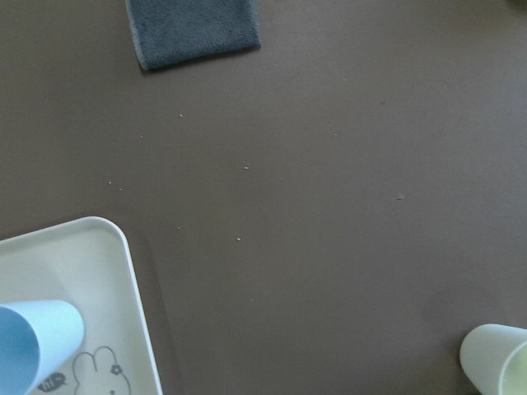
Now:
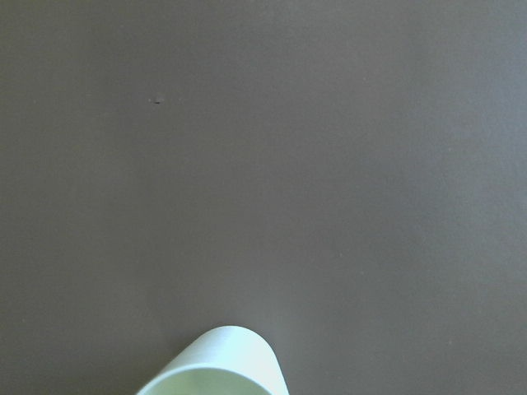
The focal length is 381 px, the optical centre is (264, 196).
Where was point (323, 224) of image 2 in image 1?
[487, 260]
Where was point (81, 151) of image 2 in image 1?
[319, 236]
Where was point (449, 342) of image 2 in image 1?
out of view
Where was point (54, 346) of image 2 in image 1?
[323, 372]
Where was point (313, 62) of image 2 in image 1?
[460, 156]
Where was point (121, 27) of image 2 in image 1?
[331, 151]
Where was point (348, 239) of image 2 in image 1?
[506, 267]
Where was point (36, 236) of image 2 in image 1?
[298, 297]
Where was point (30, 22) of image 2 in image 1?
[270, 155]
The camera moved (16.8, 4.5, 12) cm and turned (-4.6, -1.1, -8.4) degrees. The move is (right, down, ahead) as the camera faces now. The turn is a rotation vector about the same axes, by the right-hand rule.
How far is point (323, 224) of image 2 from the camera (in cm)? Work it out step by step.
Match in image 1: (487, 260)
Lens distortion: small
With the camera's turn undone = (487, 260) rotated by (4.6, 1.1, 8.4) degrees = (484, 262)
Parallax in x = 484 − 323 = 161 px
Pixels from centre = 484 − 264 = 220 px
Depth = (focal length × move right − pixels from centre × move ahead) / parallax = (381 × 16.8 − 220 × 12) / 161 = (6400.8 − 2640) / 161 = 3760.8 / 161 = 23.4 cm
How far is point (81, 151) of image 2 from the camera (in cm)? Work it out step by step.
Match in image 1: (319, 236)
Lens distortion: small
With the camera's turn undone = (319, 236) rotated by (4.6, 1.1, 8.4) degrees = (322, 214)
Parallax in x = 322 − 81 = 241 px
Pixels from centre = 322 − 264 = 58 px
Depth = (focal length × move right − pixels from centre × move ahead) / parallax = (381 × 16.8 − 58 × 12) / 241 = (6400.8 − 696) / 241 = 5704.8 / 241 = 23.7 cm
